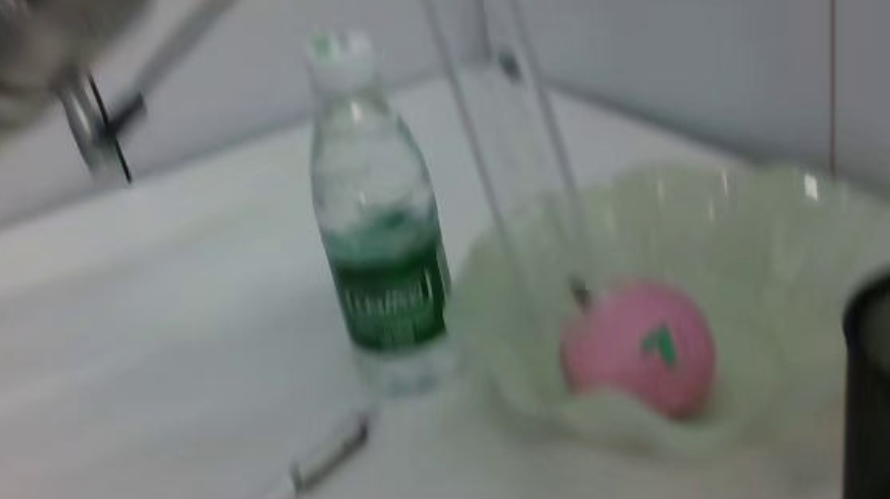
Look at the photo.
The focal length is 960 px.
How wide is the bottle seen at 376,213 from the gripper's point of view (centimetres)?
5.7 cm.
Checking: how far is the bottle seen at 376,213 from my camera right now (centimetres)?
45.0 cm.
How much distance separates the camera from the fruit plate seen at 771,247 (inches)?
19.7 in.
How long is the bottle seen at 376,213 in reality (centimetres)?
18.3 cm.
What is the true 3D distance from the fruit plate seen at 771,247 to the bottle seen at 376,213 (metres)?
0.210 m.
